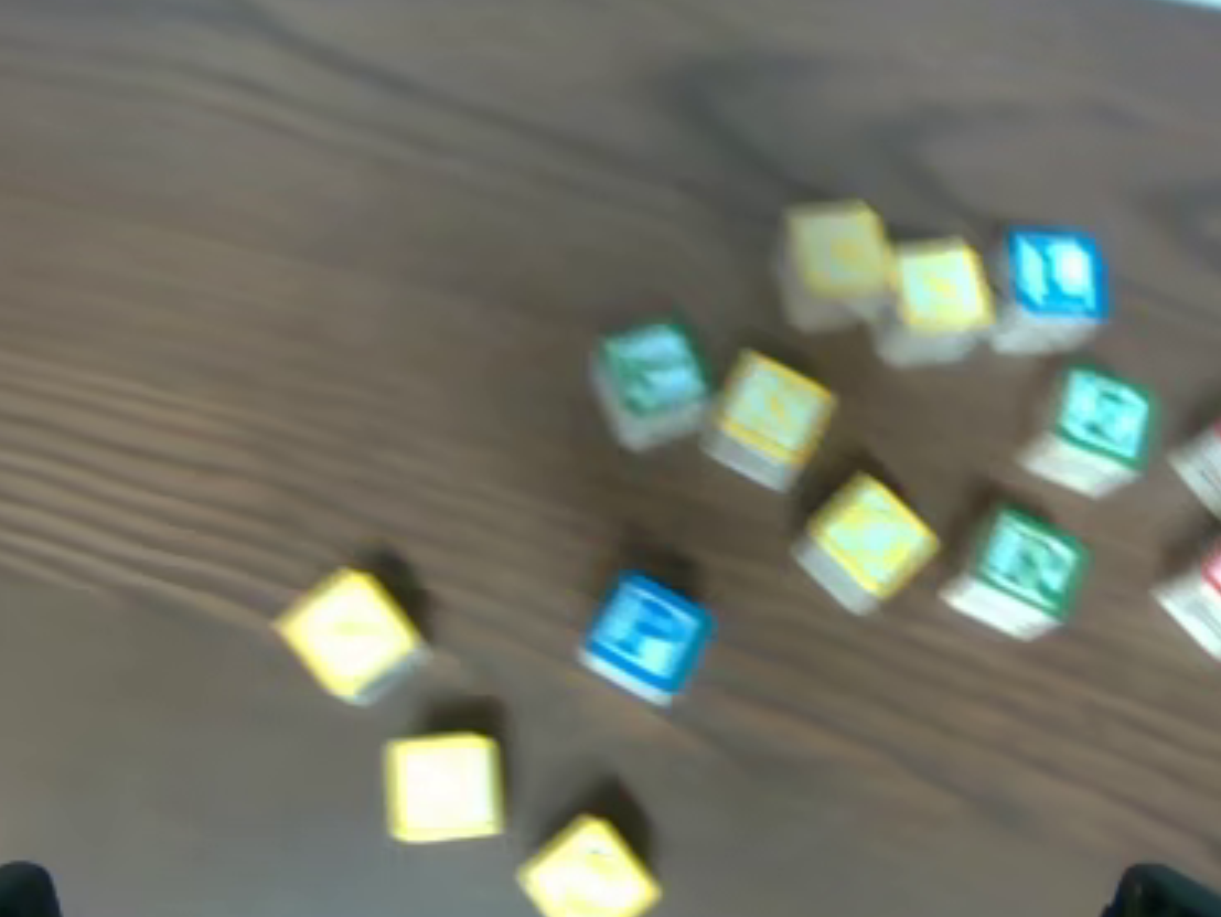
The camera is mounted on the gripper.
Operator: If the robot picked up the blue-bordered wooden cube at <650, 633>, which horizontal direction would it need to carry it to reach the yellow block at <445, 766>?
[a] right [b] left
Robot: b
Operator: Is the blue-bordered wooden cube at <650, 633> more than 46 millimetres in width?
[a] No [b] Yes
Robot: a
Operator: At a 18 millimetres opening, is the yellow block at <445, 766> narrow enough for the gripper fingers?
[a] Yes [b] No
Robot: b
